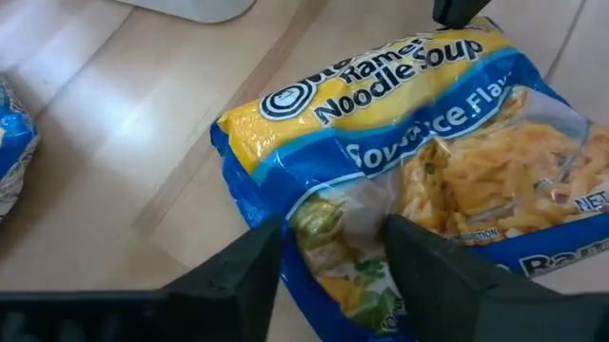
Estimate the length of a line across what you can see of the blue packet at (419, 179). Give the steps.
Actual span ≈ 10.3 cm
Endpoints: (285, 242), (572, 108)
Span in the image = √((572 - 285)² + (242 - 108)²) = 317 px
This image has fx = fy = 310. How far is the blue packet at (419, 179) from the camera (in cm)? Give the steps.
Depth = focal length · actual span / span in the image = 310 · 10.3 / 317 = 10.1 cm
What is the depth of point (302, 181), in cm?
9.8
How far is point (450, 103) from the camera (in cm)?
10.6
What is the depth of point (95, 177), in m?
0.149
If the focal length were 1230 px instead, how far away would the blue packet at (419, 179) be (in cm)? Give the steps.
Depth = focal length · actual span / span in the image = 1230 · 10.3 / 317 = 40.0 cm
